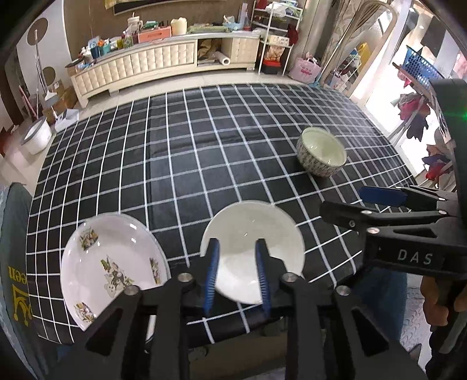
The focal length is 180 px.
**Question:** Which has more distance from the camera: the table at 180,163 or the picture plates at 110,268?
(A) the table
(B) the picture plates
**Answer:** A

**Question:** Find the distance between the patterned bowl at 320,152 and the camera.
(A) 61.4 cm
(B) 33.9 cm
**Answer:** B

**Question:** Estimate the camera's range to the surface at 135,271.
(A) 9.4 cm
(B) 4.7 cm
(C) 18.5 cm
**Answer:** C

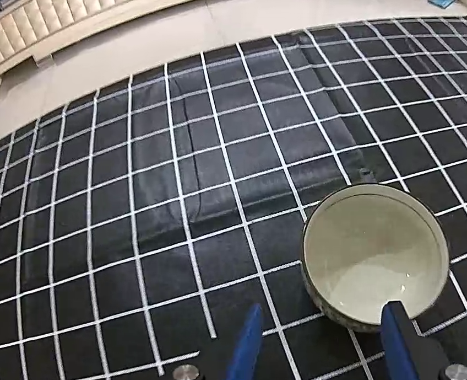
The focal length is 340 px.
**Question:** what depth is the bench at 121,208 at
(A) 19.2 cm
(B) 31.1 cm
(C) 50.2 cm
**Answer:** B

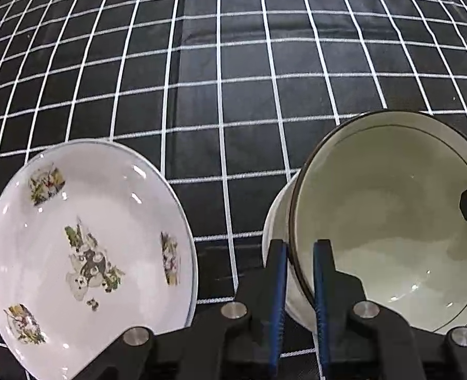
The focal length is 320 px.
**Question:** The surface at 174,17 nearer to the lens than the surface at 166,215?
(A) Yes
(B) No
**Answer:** B

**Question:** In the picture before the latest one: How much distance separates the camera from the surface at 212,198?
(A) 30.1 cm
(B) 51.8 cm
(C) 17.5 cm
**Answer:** A

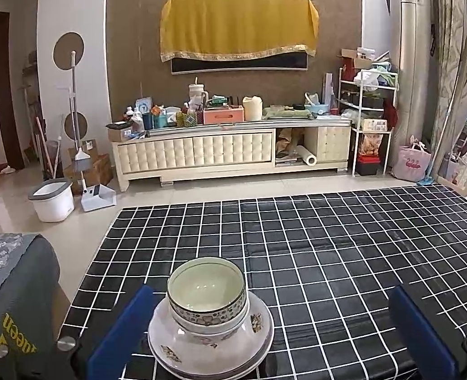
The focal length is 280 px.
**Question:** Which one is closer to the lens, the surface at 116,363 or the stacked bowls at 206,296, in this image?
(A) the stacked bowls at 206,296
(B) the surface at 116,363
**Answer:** B

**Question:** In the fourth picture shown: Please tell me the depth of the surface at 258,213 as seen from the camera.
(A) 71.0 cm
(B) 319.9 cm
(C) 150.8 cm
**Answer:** A

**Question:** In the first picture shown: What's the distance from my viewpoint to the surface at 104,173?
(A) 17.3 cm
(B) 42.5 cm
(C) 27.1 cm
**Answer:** C

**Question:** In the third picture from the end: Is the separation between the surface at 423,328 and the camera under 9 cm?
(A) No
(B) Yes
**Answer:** A

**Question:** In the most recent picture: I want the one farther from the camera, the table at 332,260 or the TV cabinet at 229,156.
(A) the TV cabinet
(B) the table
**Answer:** A

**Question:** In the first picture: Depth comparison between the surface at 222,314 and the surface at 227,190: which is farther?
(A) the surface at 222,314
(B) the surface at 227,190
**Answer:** B

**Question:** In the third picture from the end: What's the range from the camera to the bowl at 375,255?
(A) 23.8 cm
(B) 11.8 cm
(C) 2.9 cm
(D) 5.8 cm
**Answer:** A

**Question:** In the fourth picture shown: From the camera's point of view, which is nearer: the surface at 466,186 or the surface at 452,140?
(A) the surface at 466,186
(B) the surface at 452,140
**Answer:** A

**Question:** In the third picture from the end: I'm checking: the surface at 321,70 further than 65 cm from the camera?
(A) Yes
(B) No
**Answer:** B

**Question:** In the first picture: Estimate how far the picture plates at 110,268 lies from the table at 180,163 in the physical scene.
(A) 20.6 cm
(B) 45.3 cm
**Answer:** A

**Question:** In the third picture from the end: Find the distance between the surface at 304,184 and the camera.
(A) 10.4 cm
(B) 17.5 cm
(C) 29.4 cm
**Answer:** C

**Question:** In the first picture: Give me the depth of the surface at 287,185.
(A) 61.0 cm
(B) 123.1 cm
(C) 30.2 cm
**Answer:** C

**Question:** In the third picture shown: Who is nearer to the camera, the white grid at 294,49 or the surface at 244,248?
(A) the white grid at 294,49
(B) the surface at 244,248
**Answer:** B

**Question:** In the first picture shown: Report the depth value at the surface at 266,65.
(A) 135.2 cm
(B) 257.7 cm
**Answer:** A

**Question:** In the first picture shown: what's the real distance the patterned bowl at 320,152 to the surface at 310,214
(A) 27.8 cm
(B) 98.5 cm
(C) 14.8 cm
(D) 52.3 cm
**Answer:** C

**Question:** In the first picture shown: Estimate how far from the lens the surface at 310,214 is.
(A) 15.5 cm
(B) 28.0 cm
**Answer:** B

